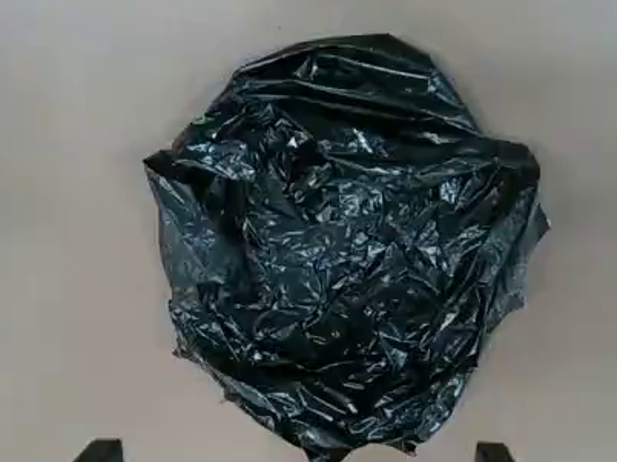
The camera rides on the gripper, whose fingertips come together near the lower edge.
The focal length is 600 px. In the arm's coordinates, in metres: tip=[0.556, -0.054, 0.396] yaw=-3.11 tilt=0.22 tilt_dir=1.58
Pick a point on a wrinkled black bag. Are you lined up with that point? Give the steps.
Wrinkled black bag: at (350, 234)
Spot straight below the gripper: (334, 166)
Gap right in the picture: about 0.015 m
Gap up in the picture: about -0.065 m
Picture right, in the arm's axes = (cos(yaw), sin(yaw)) = (cos(-3.11), sin(-3.11)) = (-1.000, -0.032)
Picture up, in the arm's axes = (-sin(yaw), cos(yaw)) = (0.032, -1.000)
Move = gap right * picture right + gap up * picture up = 0.015 * (-1.000, -0.032) + (-0.065) * (0.032, -1.000) = (-0.017, 0.065) m
Goal = tip + move = (0.556, -0.054) + (-0.017, 0.065) = (0.539, 0.011) m
Length of the move = sqrt((-0.017)^2 + 0.065^2) = 0.067 m
Lined up (within 0.02 m)? 0.067 >= 0.02, so no
